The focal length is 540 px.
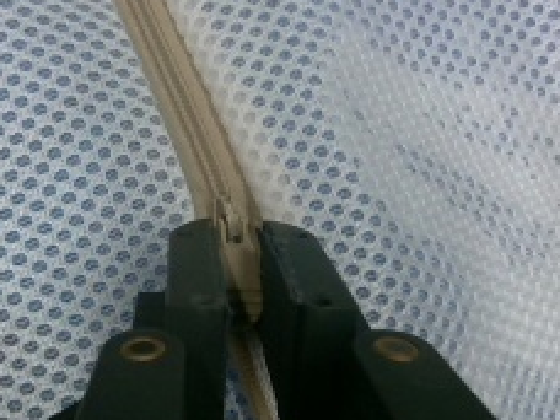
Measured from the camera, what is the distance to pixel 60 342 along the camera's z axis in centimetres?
8.7

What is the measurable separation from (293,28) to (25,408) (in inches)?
4.03

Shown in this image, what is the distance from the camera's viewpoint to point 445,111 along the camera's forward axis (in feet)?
0.505

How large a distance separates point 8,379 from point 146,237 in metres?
0.034

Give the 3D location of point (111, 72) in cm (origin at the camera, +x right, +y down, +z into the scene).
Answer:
(-3.3, -2.7, 10.2)

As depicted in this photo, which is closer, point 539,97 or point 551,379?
point 551,379

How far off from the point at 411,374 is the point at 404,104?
93 mm

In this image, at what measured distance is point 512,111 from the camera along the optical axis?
0.162 metres

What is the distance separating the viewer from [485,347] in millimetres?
128

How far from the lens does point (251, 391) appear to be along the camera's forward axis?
0.093m

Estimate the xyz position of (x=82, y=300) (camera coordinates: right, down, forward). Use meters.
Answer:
(-0.035, 0.016, 0.090)

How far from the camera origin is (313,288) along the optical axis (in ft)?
0.251

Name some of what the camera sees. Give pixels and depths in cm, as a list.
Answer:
- zip slider (234,219): 9.8 cm

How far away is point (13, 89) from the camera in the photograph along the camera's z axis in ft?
0.303

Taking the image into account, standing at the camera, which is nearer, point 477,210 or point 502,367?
point 502,367

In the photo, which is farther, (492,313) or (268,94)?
(492,313)

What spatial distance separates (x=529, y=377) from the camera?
0.131 metres

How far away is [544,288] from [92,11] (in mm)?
132
